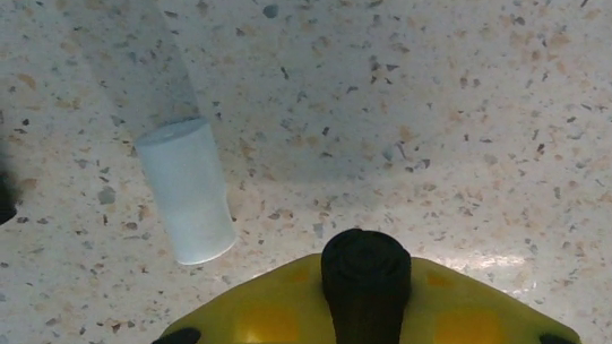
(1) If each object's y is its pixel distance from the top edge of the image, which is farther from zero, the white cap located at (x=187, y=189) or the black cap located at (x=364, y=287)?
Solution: the black cap
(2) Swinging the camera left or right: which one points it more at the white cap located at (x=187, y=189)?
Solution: left
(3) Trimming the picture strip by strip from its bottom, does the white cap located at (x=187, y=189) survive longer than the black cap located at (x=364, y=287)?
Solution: yes
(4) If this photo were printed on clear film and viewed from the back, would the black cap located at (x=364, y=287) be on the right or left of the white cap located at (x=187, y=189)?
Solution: left
